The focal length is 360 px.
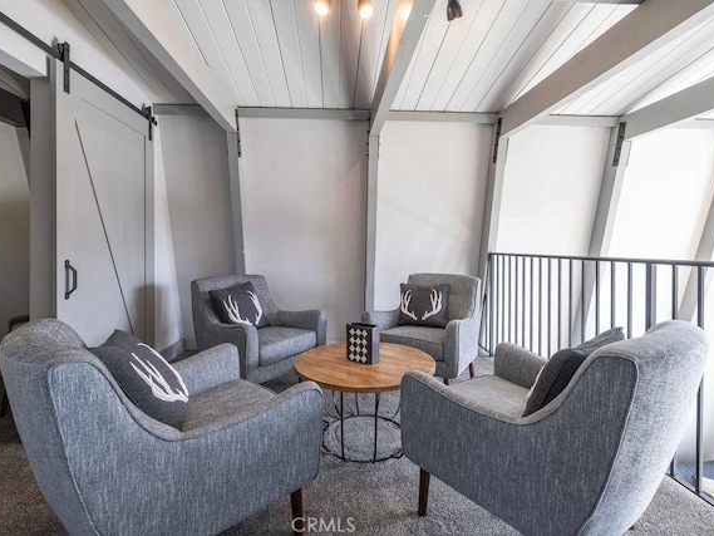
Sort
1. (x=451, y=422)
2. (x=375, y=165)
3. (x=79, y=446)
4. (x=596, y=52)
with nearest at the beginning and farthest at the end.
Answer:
(x=79, y=446) → (x=451, y=422) → (x=596, y=52) → (x=375, y=165)

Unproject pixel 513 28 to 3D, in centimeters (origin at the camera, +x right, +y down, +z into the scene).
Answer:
(97, -147, 217)

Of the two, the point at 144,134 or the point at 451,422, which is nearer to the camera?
the point at 451,422

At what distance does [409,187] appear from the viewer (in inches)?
143

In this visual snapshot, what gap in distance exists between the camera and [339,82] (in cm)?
287

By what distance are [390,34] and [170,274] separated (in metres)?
2.96

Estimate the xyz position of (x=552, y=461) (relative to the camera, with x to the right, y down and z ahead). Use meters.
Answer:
(0.58, 0.57, 1.03)

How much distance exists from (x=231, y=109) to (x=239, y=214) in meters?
0.92

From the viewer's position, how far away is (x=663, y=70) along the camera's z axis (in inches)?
101

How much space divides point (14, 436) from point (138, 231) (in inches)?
63.5

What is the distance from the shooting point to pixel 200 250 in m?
3.75

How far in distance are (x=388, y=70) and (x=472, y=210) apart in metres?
1.84

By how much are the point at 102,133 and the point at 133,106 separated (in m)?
0.54

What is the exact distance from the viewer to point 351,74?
2.76 metres

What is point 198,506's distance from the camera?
1132 millimetres

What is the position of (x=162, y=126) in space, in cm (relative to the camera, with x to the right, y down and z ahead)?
(-182, -133, 343)

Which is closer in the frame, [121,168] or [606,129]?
[121,168]

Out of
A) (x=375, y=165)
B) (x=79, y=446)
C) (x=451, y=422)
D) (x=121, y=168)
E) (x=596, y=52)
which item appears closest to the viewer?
(x=79, y=446)

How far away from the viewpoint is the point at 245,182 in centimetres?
359

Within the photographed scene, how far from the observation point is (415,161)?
3.58m

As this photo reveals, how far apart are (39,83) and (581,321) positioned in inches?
184

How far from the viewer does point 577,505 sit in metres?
0.99

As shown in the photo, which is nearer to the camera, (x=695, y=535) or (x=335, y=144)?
(x=695, y=535)
